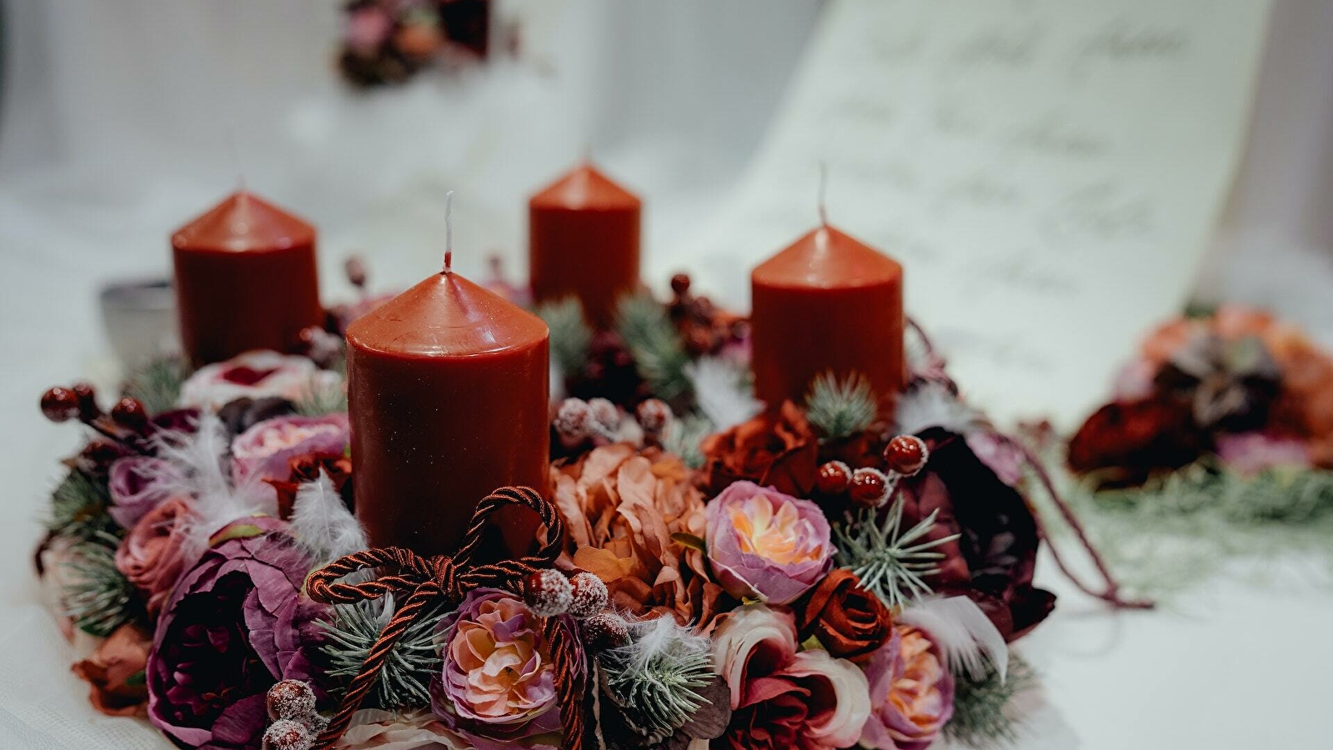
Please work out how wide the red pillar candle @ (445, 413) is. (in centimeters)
6.0
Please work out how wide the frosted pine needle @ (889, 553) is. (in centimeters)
3.5
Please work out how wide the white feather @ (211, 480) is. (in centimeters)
2.1
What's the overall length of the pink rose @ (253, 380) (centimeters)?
5.8
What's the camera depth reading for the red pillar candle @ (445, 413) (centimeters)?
52.0
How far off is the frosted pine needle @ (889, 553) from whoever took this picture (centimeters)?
56.5
